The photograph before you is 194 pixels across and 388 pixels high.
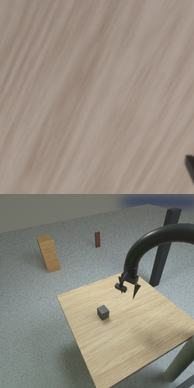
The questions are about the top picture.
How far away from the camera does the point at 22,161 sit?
369 millimetres

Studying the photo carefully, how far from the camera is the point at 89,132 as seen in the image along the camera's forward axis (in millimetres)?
361

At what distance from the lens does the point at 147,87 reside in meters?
0.346

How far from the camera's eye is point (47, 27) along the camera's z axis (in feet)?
1.030

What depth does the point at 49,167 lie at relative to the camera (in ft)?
1.229

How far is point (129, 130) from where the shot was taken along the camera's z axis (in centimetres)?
36.3

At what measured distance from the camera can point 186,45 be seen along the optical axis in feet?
1.087

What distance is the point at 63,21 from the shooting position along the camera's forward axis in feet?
1.026
